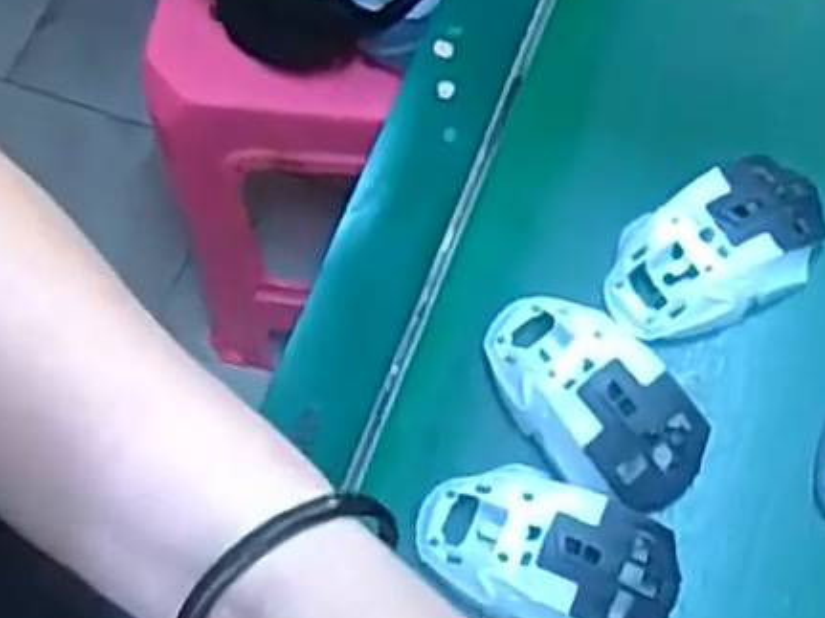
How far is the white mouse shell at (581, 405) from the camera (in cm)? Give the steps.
Opposite edges: (503, 309), (686, 492)
True size ≈ 11.9 cm
Size in pixels = √((686 - 503)² + (492 - 309)²) = 259 px
Focal length ≈ 1200 px
Distance = focal length · true size / size in pixels = 1200 · 11.9 / 259 = 55.1 cm
